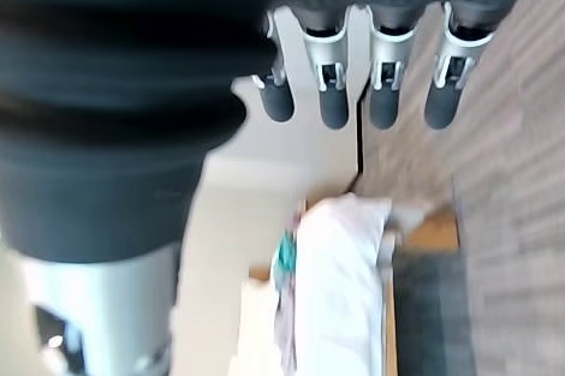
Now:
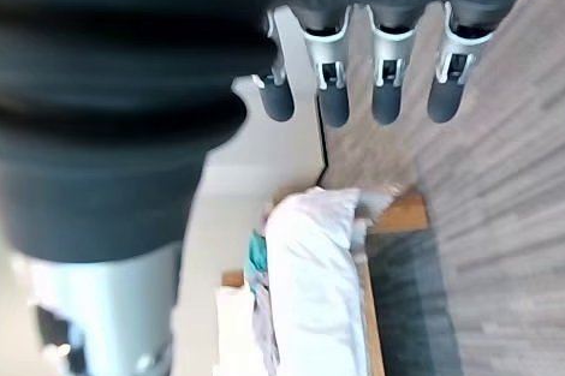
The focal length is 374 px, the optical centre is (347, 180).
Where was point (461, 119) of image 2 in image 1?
[502, 141]
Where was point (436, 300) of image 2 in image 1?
[459, 329]
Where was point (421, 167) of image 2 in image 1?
[457, 186]
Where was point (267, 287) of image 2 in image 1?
[292, 289]
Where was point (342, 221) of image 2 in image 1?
[371, 232]
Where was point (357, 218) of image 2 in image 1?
[387, 230]
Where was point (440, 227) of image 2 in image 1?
[471, 252]
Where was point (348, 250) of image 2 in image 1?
[374, 263]
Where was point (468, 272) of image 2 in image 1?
[495, 302]
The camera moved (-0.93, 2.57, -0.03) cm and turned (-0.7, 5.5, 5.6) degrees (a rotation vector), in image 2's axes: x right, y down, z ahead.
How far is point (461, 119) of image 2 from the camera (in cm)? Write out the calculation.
Match in image 1: (502, 141)
Lens distortion: small
Corrected for the turn = (502, 141) rotated by (0.7, -5.5, -5.6) degrees = (457, 125)
Parallax in y = 125 - 119 = 6 px, too small to triangulate
Estimated depth: about 117.8 cm
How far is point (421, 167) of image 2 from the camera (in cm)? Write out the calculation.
Match in image 1: (457, 186)
Lens distortion: small
Corrected for the turn = (457, 186) rotated by (0.7, -5.5, -5.6) degrees = (419, 173)
Parallax in y = 173 - 167 = 6 px, too small to triangulate
Estimated depth: about 139.9 cm
